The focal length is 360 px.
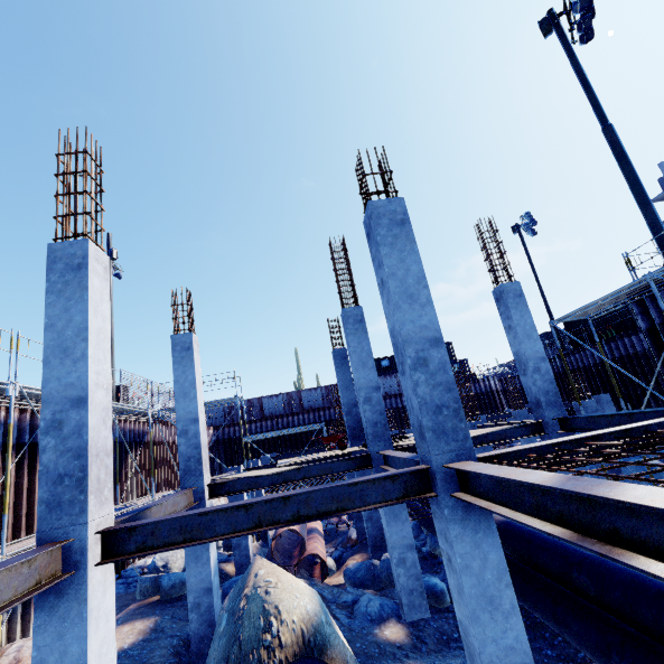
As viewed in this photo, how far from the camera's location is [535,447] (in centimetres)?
503

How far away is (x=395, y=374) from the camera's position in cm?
3785

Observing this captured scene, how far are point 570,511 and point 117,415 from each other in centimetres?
1813

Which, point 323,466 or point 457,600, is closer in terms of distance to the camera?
point 457,600

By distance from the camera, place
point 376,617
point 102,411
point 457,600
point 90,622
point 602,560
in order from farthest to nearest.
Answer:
point 376,617 → point 602,560 → point 102,411 → point 457,600 → point 90,622

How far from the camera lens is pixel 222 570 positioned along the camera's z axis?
12.9m

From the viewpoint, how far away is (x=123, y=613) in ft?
36.0

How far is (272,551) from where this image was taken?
12.8 metres

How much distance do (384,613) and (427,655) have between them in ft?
5.11

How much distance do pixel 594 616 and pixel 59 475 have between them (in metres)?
7.93

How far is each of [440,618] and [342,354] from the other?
9204mm

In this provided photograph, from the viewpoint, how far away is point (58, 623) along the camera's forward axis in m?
4.01

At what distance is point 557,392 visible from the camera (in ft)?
33.8

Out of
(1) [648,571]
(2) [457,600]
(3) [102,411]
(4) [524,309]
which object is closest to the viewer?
(1) [648,571]

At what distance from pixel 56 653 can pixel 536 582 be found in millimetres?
7637

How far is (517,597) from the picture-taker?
7160mm

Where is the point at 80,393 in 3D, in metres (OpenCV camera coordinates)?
(-3.41, 0.84, 4.75)

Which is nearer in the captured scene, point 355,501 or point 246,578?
point 355,501

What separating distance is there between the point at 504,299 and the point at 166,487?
20453 millimetres

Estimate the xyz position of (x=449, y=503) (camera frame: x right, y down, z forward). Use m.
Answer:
(1.51, 2.21, 4.63)

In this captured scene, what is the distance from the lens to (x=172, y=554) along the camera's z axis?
1283 cm

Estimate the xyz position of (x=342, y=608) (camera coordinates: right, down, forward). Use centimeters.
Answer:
(27, 780, 1002)

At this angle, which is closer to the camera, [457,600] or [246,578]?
[457,600]
